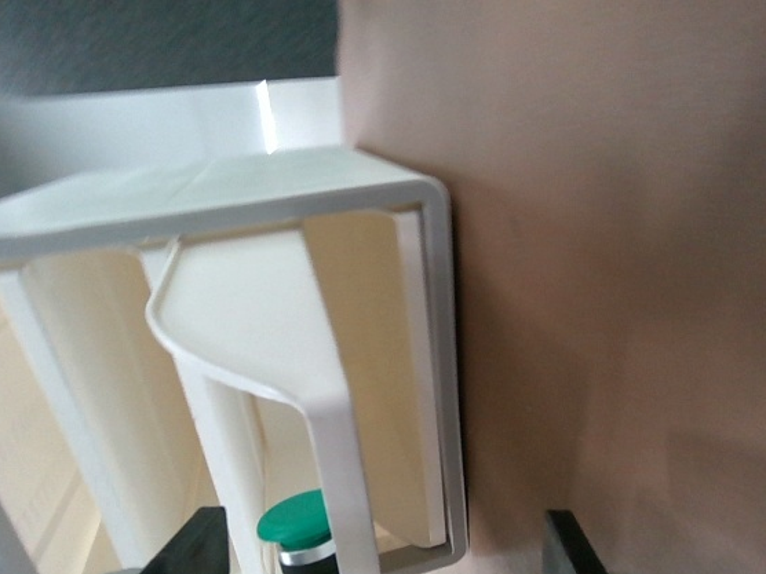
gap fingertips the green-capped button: 0.092 meters
